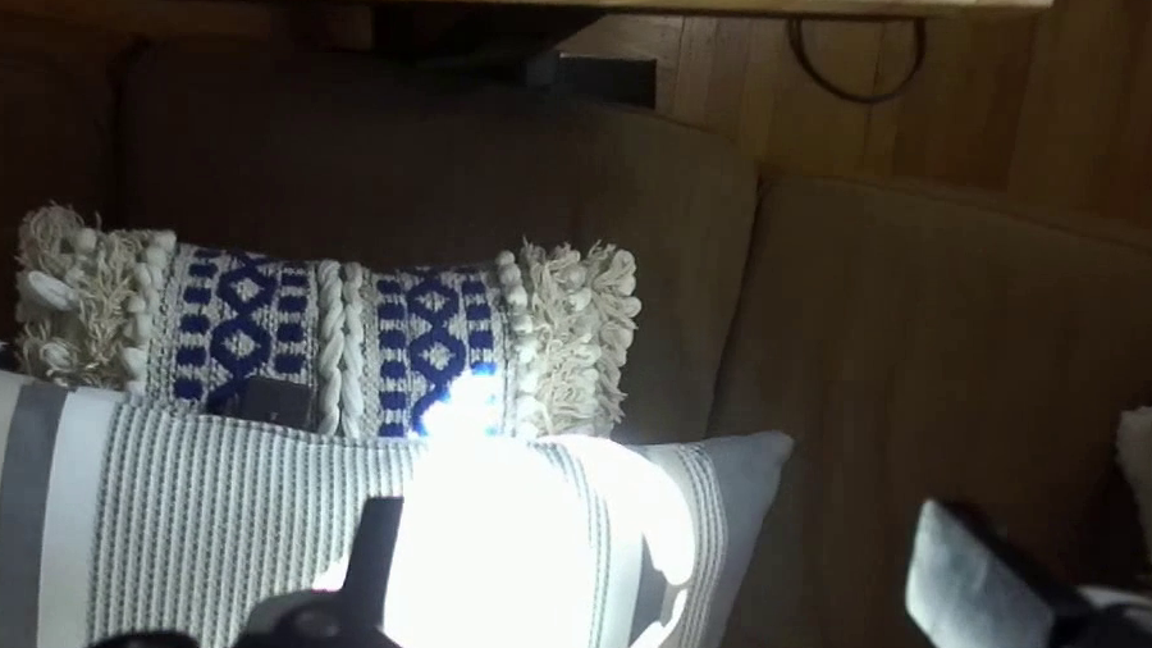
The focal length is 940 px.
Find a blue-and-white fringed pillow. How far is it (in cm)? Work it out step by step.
Location: (460, 350)
Opposite edges: (19, 309), (626, 350)
Span in the image = sqrt((626 - 19)^2 + (350 - 309)^2) = 608 px
Real span ≈ 44.0 cm
Distance from the camera = focal length * real span / span in the image = 940 * 44.0 / 608 = 68.0 cm
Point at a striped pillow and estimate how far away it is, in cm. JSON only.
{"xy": [10, 519], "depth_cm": 49.6}
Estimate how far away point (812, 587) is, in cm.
96.5
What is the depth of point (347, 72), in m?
0.76
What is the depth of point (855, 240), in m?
0.88
